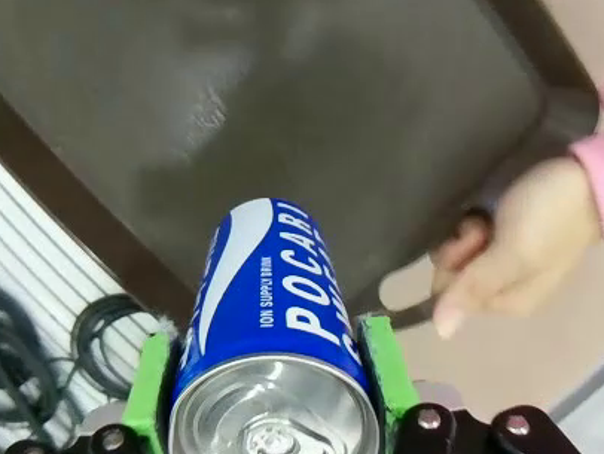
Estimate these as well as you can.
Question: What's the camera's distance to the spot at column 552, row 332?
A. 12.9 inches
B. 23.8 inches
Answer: B

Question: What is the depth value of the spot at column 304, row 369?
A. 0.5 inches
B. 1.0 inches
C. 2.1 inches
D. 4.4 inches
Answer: D

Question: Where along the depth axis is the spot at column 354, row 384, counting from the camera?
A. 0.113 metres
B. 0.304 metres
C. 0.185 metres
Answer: A

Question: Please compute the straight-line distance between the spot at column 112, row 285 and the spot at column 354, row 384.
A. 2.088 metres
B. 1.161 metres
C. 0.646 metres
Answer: C

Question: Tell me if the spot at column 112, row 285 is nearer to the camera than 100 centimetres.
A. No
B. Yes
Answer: B

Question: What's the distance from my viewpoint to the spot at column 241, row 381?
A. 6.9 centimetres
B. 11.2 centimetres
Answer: B

